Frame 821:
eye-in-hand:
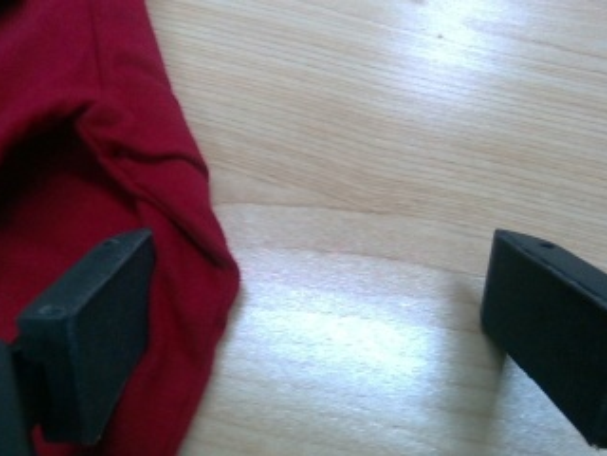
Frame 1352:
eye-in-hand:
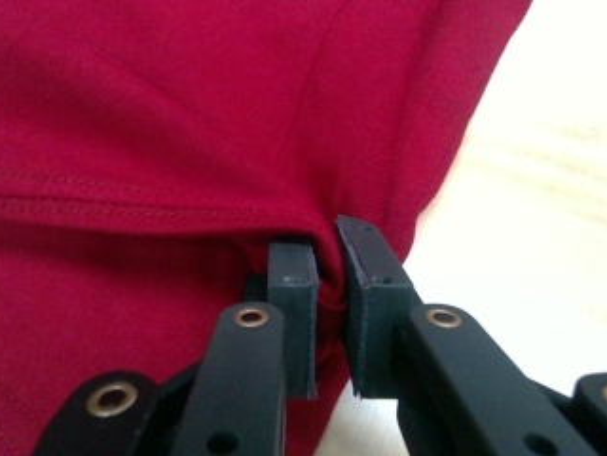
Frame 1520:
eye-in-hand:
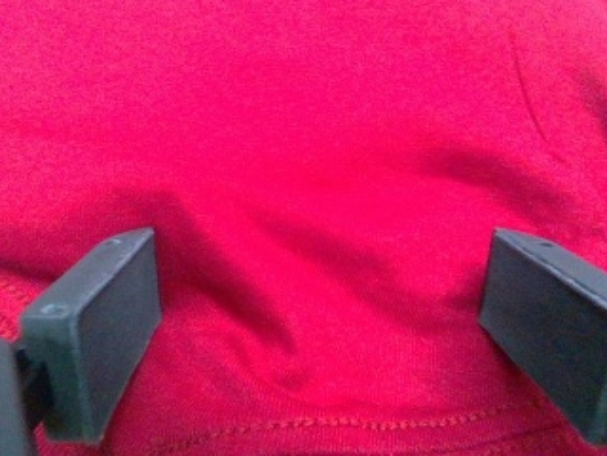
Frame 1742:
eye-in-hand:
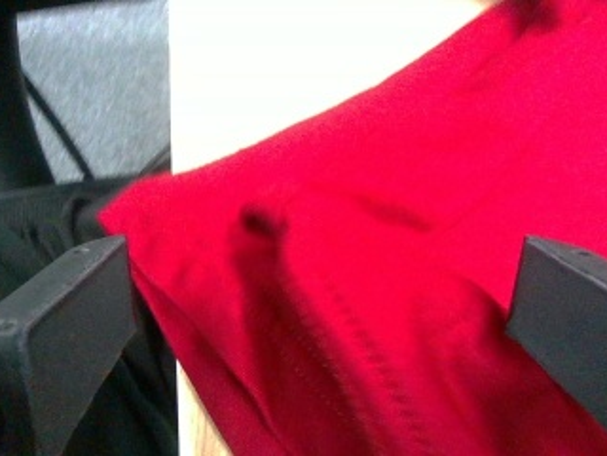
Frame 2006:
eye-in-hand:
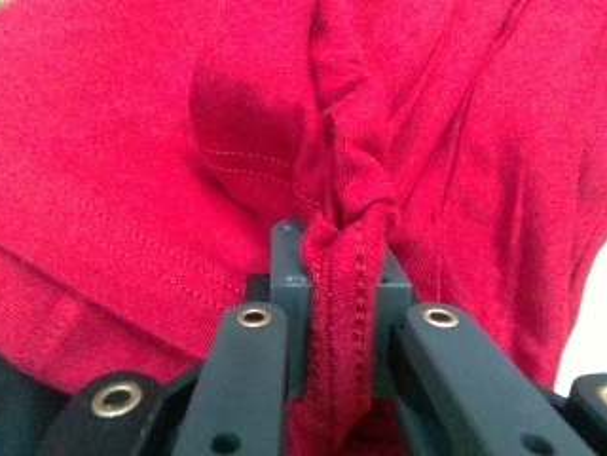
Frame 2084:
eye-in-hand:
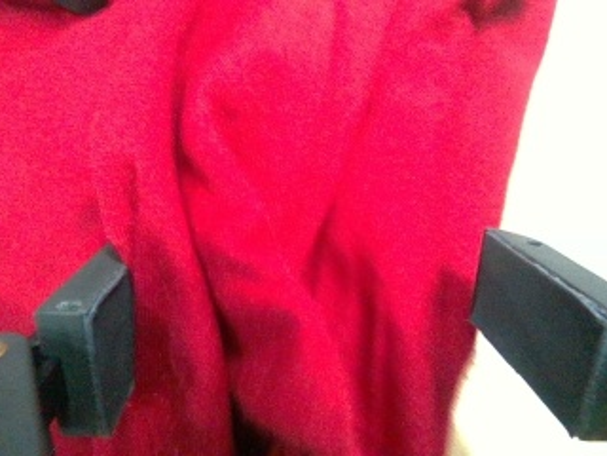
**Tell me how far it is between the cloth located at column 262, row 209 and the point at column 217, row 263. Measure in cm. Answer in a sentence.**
The point at column 217, row 263 lies at a distance from the cloth located at column 262, row 209 of about 2.0 cm.

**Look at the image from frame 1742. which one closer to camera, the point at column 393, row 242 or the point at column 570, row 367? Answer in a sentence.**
In the comparison between the point at column 393, row 242 and the point at column 570, row 367, the closer to the camera is the point at column 570, row 367.

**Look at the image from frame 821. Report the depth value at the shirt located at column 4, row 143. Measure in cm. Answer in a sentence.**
The shirt located at column 4, row 143 has a depth from the camera of 11.0 cm.

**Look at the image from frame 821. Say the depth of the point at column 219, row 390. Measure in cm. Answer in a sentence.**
Measured from the camera, the point at column 219, row 390 is 9.3 cm away.

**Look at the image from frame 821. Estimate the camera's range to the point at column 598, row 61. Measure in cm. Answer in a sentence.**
The camera is separated from the point at column 598, row 61 by 14.6 cm.

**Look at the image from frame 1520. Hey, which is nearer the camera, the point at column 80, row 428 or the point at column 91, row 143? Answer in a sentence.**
Of the point at column 80, row 428 and the point at column 91, row 143, the camera is closer to the point at column 80, row 428.

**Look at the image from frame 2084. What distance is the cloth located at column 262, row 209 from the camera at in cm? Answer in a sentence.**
The cloth located at column 262, row 209 appears at a camera distance of 11.2 cm.

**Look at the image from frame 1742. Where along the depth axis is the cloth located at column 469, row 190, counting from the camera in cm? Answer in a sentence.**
Along the camera's viewing axis, the cloth located at column 469, row 190 is 16.1 cm out.

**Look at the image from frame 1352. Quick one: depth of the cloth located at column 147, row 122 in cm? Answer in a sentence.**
The distance from the camera to the cloth located at column 147, row 122 comes out to 11.1 cm.

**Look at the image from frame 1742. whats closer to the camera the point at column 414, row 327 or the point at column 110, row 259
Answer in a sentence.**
Between the point at column 414, row 327 and the point at column 110, row 259, the one more in the foreground is the point at column 110, row 259.

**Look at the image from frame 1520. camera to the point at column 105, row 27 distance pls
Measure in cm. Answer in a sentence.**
Looking through the camera, the point at column 105, row 27 is about 14.2 cm away.

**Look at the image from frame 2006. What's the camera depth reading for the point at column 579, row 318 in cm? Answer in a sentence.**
By my estimate, the point at column 579, row 318 is 12.2 cm from the camera.

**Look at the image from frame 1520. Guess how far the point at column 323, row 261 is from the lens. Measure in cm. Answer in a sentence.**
The point at column 323, row 261 appears at a camera distance of 11.1 cm.

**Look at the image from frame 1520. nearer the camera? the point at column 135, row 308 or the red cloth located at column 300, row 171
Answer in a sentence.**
For the point at column 135, row 308 versus the red cloth located at column 300, row 171, closer to the camera is the point at column 135, row 308.

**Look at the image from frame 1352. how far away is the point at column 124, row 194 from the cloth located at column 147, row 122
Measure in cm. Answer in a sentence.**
The straight-line distance between the cloth located at column 147, row 122 and the point at column 124, row 194 is 2.1 cm.

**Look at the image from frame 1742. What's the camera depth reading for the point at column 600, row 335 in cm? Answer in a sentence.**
From where the picture was taken, the point at column 600, row 335 is about 7.3 cm away.

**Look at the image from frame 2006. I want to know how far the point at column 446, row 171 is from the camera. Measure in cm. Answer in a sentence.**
Seen from the camera, the point at column 446, row 171 lies at a depth of 13.5 cm.

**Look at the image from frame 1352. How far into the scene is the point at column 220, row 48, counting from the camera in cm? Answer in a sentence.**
The point at column 220, row 48 sits 12.8 cm from the camera.

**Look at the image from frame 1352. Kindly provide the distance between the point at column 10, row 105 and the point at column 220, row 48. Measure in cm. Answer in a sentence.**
The 3D distance between the point at column 10, row 105 and the point at column 220, row 48 comes to 6.3 cm.

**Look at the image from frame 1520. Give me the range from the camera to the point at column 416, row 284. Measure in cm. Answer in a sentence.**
The range from the camera to the point at column 416, row 284 is 10.7 cm.

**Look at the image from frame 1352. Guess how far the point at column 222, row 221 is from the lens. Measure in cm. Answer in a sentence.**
The z-distance from the camera to the point at column 222, row 221 is 10.4 cm.

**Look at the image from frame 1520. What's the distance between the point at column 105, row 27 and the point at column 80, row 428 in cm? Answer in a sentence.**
A straight line from the point at column 105, row 27 to the point at column 80, row 428 would be 13.4 cm long.

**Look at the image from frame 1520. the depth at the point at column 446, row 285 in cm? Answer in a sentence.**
The scene depth at the point at column 446, row 285 is 10.8 cm.

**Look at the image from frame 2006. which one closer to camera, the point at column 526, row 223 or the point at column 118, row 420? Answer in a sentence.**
Between the point at column 526, row 223 and the point at column 118, row 420, the one that comes first in depth is the point at column 118, row 420.

